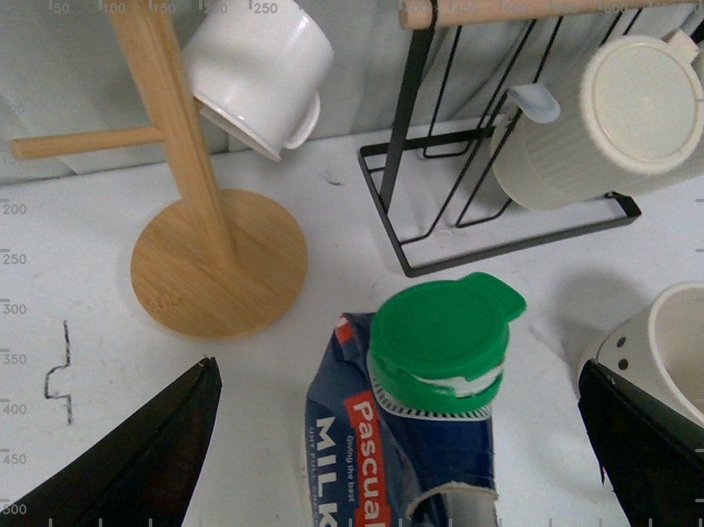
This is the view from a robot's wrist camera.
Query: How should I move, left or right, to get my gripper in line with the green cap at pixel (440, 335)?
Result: right
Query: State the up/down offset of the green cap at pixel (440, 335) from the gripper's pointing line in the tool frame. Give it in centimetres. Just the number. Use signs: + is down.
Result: -1
